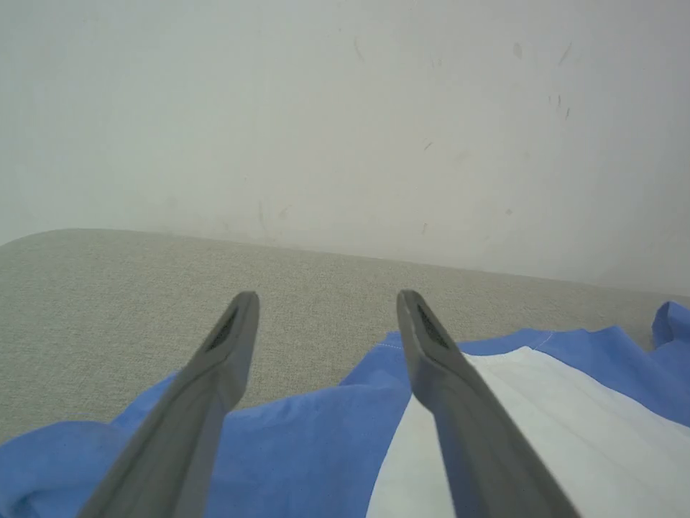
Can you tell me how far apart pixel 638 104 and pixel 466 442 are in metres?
0.619

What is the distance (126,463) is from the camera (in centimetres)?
5.7

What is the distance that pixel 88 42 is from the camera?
435mm

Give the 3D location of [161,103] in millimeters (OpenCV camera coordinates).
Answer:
(-256, -215, 480)

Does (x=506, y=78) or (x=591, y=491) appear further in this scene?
(x=506, y=78)

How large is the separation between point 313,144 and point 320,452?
415 mm

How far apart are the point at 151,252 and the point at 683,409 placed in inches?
19.94

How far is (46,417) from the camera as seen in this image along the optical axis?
0.689 feet

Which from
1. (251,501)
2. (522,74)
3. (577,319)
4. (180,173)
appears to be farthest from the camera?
(180,173)

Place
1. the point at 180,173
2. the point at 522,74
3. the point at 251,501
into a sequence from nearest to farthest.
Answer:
the point at 251,501, the point at 522,74, the point at 180,173

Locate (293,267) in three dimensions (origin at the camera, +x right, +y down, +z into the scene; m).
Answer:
(-0.057, 0.009, 0.394)

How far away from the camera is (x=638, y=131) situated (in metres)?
0.497

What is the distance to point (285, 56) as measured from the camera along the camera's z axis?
1.463 feet

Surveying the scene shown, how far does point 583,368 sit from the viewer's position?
0.941 ft

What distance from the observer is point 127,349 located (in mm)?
262

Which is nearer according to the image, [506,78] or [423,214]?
[506,78]

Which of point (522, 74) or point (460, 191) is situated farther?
point (460, 191)

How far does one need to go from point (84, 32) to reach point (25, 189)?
28.1 centimetres

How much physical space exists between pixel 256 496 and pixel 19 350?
0.210m

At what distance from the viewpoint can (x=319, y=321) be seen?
312mm

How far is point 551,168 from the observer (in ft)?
1.740

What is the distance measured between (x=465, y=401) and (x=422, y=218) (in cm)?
52.5

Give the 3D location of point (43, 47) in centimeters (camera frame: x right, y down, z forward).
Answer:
(-39.6, -27.8, 43.5)
